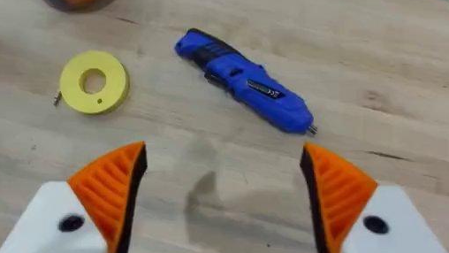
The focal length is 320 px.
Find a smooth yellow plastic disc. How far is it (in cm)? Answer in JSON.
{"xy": [88, 103], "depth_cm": 43.4}
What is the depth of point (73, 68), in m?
0.442
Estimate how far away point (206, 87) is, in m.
0.454
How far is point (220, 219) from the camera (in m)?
0.422
